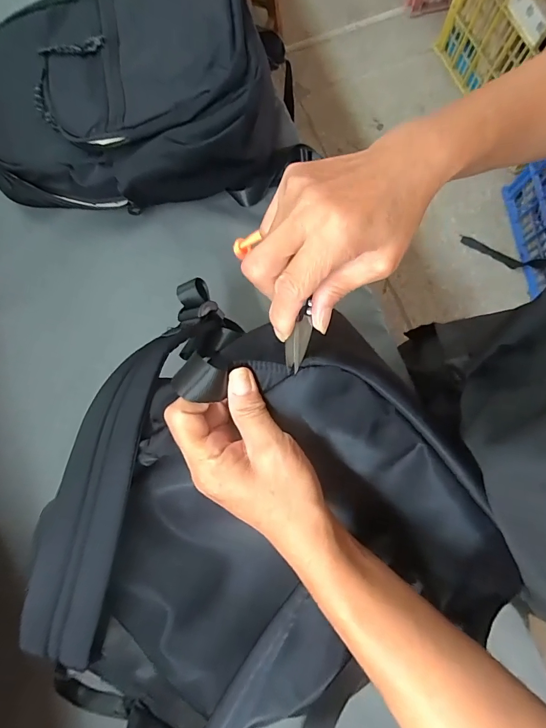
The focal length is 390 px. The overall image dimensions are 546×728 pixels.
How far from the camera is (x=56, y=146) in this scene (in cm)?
44.8

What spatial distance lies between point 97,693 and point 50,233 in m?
0.499

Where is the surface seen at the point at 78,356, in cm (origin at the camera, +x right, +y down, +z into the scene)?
(-23.2, -1.2, 46.8)

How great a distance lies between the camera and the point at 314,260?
0.615ft

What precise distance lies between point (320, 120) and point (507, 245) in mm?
953

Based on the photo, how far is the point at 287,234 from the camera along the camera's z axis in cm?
18.8

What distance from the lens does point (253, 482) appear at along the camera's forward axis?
21.2 cm

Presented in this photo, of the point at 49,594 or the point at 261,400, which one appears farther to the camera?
the point at 49,594

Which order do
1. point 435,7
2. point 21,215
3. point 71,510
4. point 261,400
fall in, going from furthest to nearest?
point 435,7 > point 21,215 > point 71,510 > point 261,400

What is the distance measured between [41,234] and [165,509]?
15.55 inches

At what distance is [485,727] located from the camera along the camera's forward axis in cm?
20.7

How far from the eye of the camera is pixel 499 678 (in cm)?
23.1

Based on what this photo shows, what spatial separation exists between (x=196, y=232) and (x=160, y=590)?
1.243 feet

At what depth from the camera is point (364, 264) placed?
8.14 inches

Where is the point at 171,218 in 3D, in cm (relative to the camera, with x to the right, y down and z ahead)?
(-12.8, -18.7, 48.0)

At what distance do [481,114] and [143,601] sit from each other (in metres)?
0.417

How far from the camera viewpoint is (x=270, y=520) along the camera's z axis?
217 millimetres

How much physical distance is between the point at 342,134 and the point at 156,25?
153.7cm

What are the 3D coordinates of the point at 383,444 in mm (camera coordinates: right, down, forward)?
(70, 49, 256)

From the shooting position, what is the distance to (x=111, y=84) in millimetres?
430

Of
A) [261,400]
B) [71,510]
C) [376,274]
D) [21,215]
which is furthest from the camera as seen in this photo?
[21,215]

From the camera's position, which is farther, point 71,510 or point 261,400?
point 71,510

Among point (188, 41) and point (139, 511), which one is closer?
point (139, 511)
